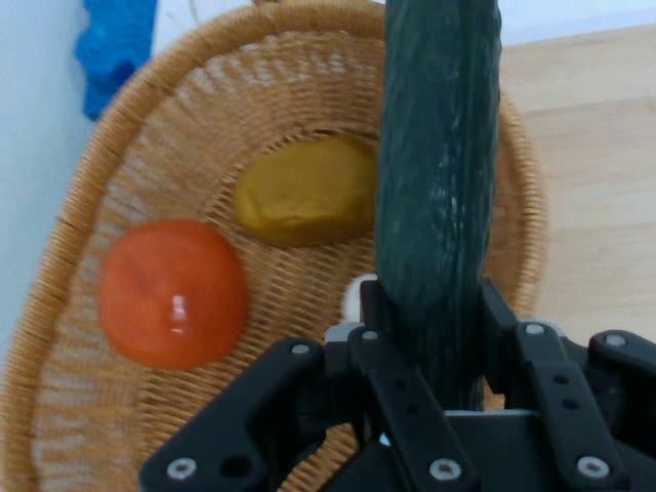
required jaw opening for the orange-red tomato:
3in
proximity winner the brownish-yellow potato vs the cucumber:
the cucumber
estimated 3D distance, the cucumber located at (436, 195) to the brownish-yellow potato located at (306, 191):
6in
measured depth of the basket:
14in
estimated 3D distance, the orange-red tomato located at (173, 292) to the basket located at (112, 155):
4in
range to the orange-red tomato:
13in
